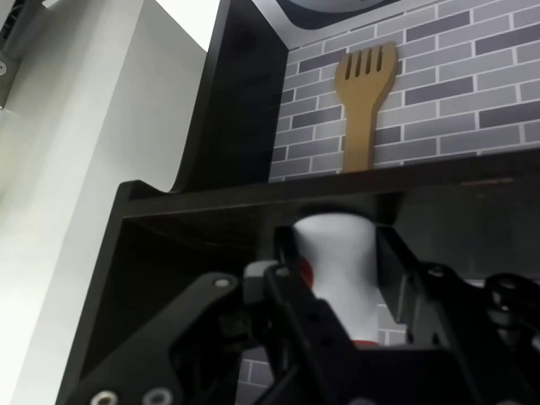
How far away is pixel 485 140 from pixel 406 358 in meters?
0.199

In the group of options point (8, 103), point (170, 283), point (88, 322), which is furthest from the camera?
point (8, 103)

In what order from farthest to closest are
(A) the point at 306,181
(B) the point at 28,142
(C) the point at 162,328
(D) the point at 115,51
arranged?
1. (B) the point at 28,142
2. (D) the point at 115,51
3. (A) the point at 306,181
4. (C) the point at 162,328

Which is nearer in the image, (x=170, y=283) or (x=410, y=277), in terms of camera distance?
(x=410, y=277)

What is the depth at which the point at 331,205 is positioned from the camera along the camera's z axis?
0.156 metres

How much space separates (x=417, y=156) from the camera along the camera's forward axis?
271 millimetres

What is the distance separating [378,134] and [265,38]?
12.7cm

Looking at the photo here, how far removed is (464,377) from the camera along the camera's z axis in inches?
3.14

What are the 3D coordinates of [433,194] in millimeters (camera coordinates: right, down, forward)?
(53, -3, 136)

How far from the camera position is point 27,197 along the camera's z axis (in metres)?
0.555

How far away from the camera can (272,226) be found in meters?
0.188

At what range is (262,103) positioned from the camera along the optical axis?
329mm

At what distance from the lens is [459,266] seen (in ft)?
0.673

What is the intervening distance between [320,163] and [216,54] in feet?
0.354

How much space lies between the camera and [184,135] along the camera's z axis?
609 mm

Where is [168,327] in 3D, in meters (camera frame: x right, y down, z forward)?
(-0.025, 0.030, 0.100)

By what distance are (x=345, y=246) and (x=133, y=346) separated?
0.093 m

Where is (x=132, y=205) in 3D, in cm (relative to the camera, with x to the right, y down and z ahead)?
(-6.9, 0.2, 20.6)

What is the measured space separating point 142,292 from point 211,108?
12.8cm

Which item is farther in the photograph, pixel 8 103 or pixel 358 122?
pixel 8 103

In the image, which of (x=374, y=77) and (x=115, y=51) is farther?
(x=115, y=51)

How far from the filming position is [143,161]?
1.802 ft

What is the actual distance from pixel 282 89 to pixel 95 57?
380mm
